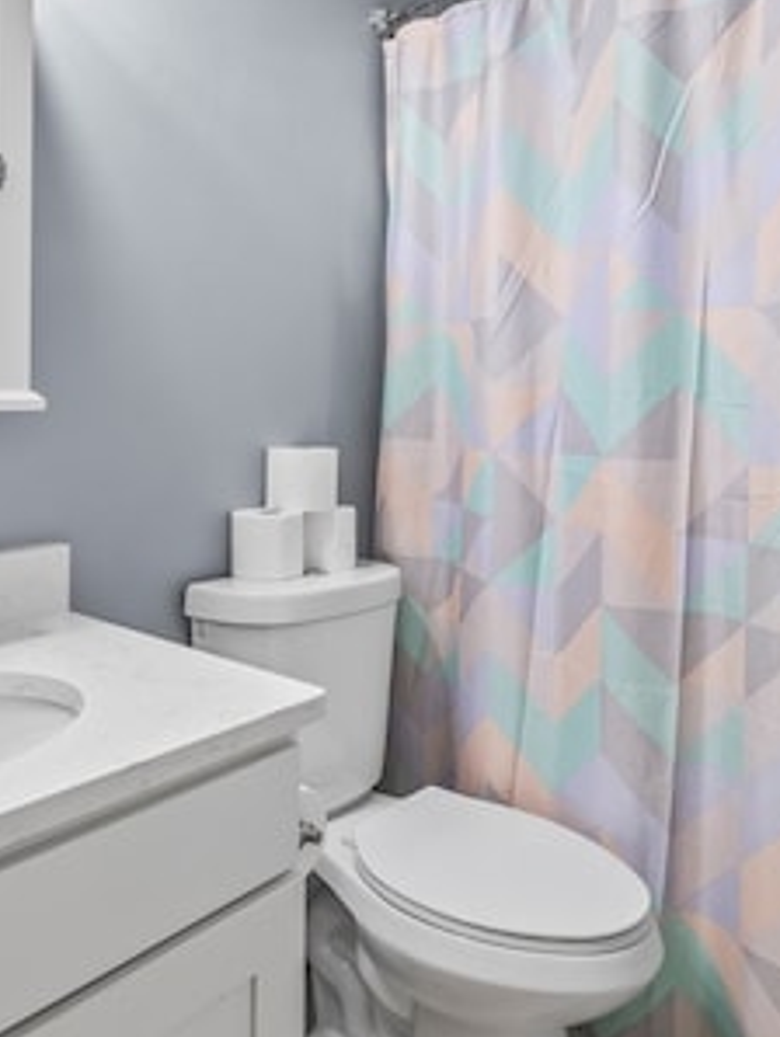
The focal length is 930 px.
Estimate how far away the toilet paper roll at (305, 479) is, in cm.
160.5
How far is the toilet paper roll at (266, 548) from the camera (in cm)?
154.0
